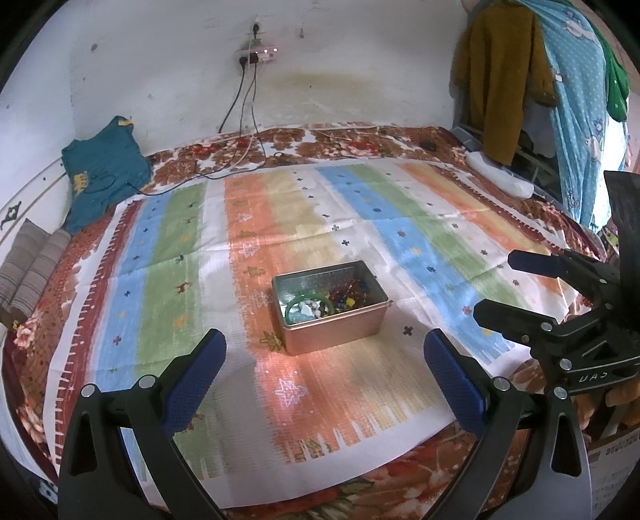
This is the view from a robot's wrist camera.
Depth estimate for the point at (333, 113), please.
1.056 meters
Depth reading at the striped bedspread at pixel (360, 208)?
0.621 meters
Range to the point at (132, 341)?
0.289 meters
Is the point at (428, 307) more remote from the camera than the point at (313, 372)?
Yes
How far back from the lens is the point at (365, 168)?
0.856 meters
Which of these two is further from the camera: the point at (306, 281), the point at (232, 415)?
The point at (306, 281)
